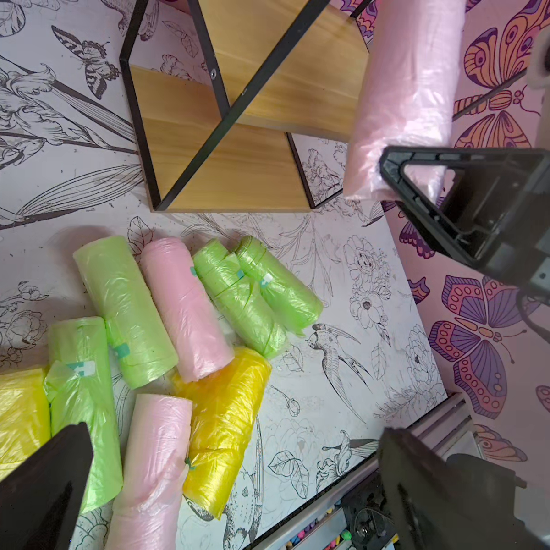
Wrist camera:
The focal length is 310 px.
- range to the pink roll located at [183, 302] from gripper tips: 227 millimetres
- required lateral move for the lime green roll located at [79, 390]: left
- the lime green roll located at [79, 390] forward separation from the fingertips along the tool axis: 110 millimetres
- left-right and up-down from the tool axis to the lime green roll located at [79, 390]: left: 121 millimetres, down: 96 millimetres
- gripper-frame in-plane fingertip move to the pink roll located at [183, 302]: left: 55 millimetres, down: 82 millimetres
